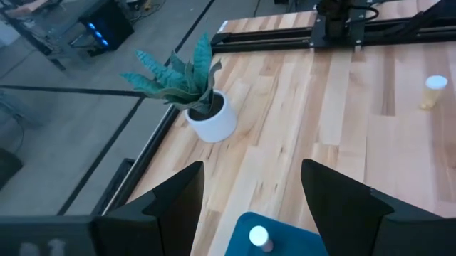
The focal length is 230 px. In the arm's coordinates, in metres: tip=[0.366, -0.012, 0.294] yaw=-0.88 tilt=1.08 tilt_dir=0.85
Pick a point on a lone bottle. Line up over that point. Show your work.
Lone bottle: pixel (433, 90)
Going straight down, the gripper lands: below the picture
Offset right in the picture ≈ 0.280 m
Offset up in the picture ≈ 0.250 m
Picture right, in the arm's axes = (cos(yaw), sin(yaw)) = (cos(-0.88), sin(-0.88)) = (0.637, -0.771)
Picture up, in the arm's axes = (-sin(yaw), cos(yaw)) = (0.771, 0.637)
Move = offset right * picture right + offset up * picture up = 0.280 * (0.637, -0.771) + 0.250 * (0.771, 0.637) = (0.371, -0.057) m
Target = tip + move = (0.366, -0.012) + (0.371, -0.057) = (0.737, -0.069) m
Distance to move = sqrt(0.371^2 + (-0.057)^2) = 0.375 m
Lined up before the move (within 0.02 m)? 0.375 >= 0.02, so no
